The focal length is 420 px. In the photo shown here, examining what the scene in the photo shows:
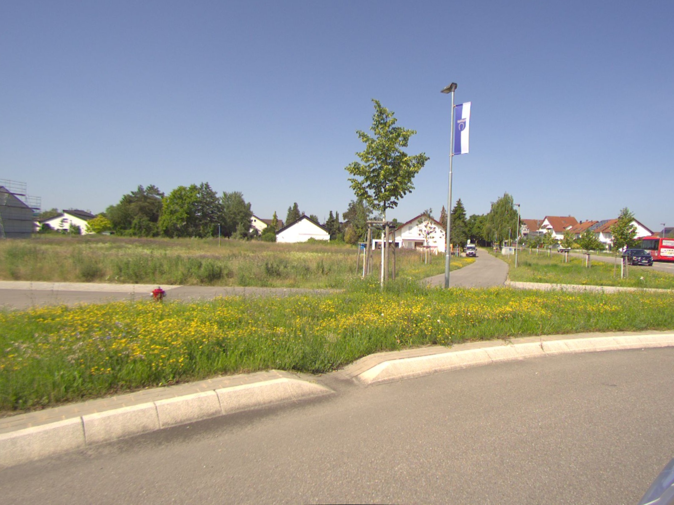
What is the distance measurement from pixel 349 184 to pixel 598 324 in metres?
5.66

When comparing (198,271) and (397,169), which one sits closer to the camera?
(397,169)

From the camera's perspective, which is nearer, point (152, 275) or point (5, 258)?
point (152, 275)

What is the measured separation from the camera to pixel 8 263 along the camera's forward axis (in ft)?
64.3

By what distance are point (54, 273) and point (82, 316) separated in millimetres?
16548

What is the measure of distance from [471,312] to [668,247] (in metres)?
57.9

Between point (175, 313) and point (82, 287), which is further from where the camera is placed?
point (82, 287)

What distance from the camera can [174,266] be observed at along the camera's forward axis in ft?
67.3

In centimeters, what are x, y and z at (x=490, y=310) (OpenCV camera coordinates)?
(254, 92, 683)

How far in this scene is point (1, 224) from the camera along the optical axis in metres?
68.8

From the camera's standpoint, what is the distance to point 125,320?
5.28 meters

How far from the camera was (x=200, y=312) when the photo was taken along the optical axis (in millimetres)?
5919

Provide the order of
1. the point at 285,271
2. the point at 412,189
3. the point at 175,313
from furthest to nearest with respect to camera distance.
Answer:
1. the point at 285,271
2. the point at 412,189
3. the point at 175,313

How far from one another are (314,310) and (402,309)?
5.37 feet

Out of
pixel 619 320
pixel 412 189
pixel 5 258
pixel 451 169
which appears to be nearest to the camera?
pixel 619 320

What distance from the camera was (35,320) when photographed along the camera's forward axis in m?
5.70

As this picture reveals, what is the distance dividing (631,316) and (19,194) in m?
85.8

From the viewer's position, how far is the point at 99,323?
5.46m

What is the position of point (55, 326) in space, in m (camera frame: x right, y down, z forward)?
(-3.36, 0.85, 5.15)

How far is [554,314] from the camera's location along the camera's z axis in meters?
7.12

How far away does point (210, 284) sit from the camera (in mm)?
17730

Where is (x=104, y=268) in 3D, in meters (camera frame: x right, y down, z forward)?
(-10.27, 0.69, 18.95)

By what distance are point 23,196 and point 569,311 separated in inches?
3361
